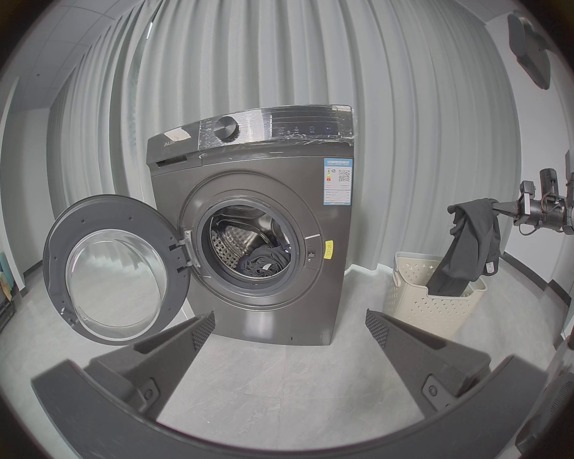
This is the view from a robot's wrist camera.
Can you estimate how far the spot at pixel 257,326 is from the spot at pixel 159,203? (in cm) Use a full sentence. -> The 3D distance between the spot at pixel 159,203 and the spot at pixel 257,326 comes to 56.5 cm.
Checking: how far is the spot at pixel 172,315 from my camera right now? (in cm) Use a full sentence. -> The distance between the lens and the spot at pixel 172,315 is 42.8 cm.
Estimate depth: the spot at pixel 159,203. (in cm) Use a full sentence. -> Along the camera's viewing axis, the spot at pixel 159,203 is 43.5 cm out.
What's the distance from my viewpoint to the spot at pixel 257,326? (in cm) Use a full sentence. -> Measured from the camera, the spot at pixel 257,326 is 56.5 cm away.
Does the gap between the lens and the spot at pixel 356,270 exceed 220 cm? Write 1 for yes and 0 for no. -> 0
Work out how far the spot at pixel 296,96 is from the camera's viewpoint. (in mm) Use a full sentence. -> The distance from the camera to the spot at pixel 296,96 is 770 mm.
